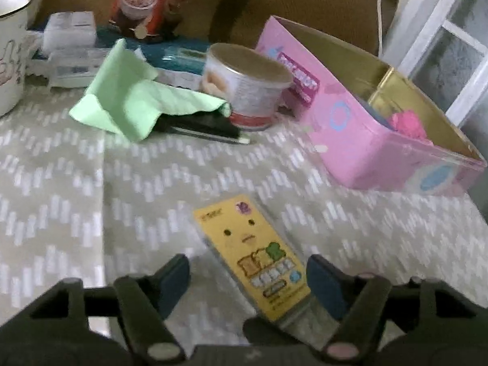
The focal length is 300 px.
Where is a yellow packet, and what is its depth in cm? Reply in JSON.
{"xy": [250, 257], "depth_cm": 17.3}
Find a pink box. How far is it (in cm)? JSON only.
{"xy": [386, 162], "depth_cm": 25.7}
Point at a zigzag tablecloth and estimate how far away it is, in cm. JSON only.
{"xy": [23, 203], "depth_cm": 13.8}
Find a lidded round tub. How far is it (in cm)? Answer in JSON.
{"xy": [247, 90], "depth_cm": 24.2}
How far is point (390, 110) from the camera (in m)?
0.54
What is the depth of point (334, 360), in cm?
5.7
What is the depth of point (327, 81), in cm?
28.3
